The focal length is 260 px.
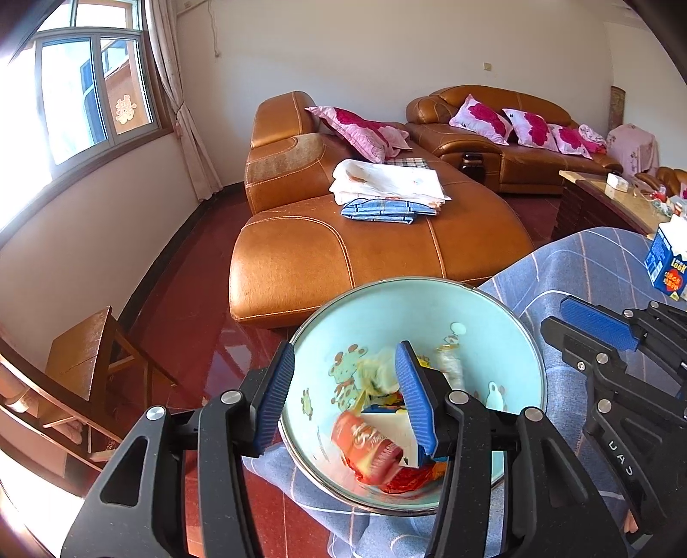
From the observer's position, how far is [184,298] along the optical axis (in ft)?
4.236

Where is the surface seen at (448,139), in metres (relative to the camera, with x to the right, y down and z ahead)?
(0.675, -0.920, 1.434)

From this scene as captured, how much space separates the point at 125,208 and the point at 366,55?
224.3 cm

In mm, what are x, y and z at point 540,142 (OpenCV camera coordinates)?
(1668, -1187, 1545)

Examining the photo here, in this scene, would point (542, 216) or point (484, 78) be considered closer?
point (542, 216)

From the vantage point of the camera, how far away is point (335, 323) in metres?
0.263

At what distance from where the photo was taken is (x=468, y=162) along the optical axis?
4.768 feet

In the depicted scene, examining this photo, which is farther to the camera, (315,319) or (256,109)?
(256,109)

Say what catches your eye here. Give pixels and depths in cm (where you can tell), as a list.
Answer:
- desk (601, 266)
- red wrapper (372, 446)
- pale blue basin (506, 318): 21.1 cm

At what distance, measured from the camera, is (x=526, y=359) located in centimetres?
18.1

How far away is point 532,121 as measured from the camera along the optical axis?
1.553 metres

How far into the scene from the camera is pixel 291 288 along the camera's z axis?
707mm

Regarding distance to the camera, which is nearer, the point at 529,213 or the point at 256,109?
the point at 529,213

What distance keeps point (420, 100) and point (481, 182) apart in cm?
96.6

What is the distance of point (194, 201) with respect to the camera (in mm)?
2019

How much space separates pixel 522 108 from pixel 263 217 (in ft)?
8.260

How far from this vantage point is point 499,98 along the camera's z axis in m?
1.677

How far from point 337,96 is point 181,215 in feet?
5.529
